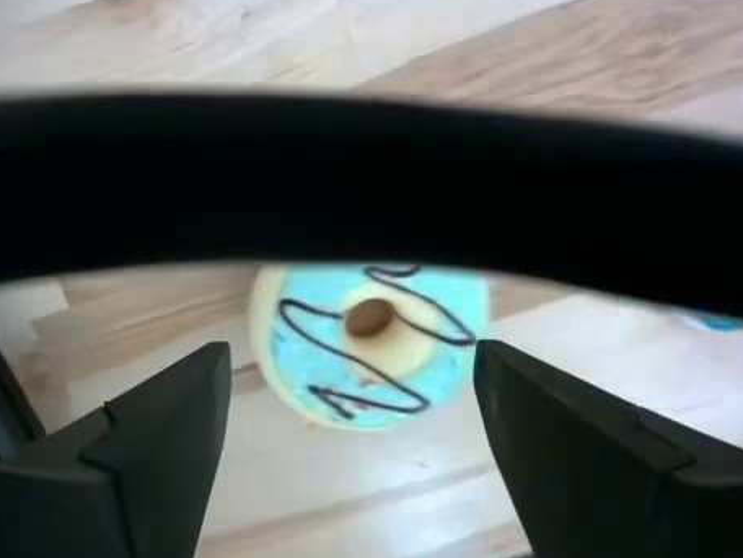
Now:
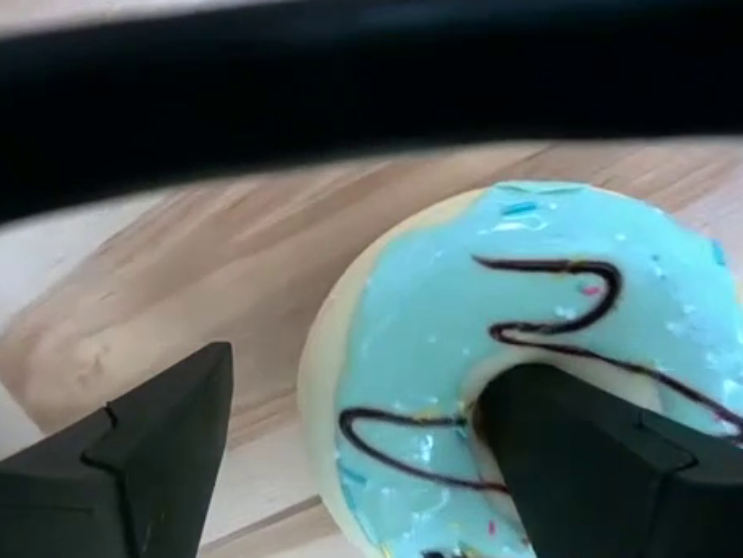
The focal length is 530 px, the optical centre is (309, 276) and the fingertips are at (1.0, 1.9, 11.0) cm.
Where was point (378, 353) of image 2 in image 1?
[305, 274]
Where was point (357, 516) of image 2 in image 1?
[276, 360]
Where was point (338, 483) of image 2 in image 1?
[270, 340]
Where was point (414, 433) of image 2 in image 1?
[316, 318]
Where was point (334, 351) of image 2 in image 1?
[279, 273]
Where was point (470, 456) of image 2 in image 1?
[340, 337]
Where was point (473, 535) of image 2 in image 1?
[336, 379]
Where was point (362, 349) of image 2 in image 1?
[296, 273]
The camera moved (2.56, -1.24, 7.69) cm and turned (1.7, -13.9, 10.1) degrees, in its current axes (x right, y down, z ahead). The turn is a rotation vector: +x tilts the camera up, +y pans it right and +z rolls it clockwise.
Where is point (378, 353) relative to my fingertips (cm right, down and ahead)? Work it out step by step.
In image 1: (305, 274)
Lens distortion: small
With the camera's turn undone = (305, 274) rotated by (-1.7, 13.9, -10.1) degrees = (436, 279)
Disparity in y = 279 − 353 = -74 px
Pixels from centre = 279 − 276 = 3 px
Depth = (focal length × move down − pixels from centre × move ahead) ÷ disparity = (530 × (-1.24) − 3 × 7.69) ÷ (-74) = (-657.2 − 23.07) ÷ (-74) = -680.27 ÷ (-74) = 9.2 cm
Right of the camera = (x − centre x) × depth ÷ focal length = (378 − 309) × 9.2 ÷ 530 = 1.2 cm
Down from the camera = (y − centre y) × depth ÷ focal length = (353 − 276) × 9.2 ÷ 530 = 1.3 cm
Offset = (right, down, depth) − fingertips = (1.2, 1.3, 9.2) − (1.0, 1.9, 11.0) = (0.2, -0.6, -1.8) cm
Would the fingertips close on that exact spot? maybe
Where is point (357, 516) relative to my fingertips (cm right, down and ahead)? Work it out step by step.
In image 1: (276, 360)
Lens distortion: small
With the camera's turn undone = (276, 360) rotated by (-1.7, 13.9, -10.1) degrees = (422, 371)
Disparity in y = 371 − 516 = -145 px
Pixels from centre = 371 − 276 = 95 px
Depth = (focal length × move down − pixels from centre × move ahead) ÷ disparity = (530 × (-1.24) − 95 × 7.69) ÷ (-145) = (-657.2 − 730.55) ÷ (-145) = -1387.75 ÷ (-145) = 9.6 cm
Right of the camera = (x − centre x) × depth ÷ focal length = (357 − 309) × 9.6 ÷ 530 = 0.9 cm
Down from the camera = (y − centre y) × depth ÷ focal length = (516 − 276) × 9.6 ÷ 530 = 4.3 cm
Offset = (right, down, depth) − fingertips = (0.9, 4.3, 9.6) − (1.0, 1.9, 11.0) = (-0.1, 2.4, -1.4) cm
Would the fingertips close on that exact spot? no
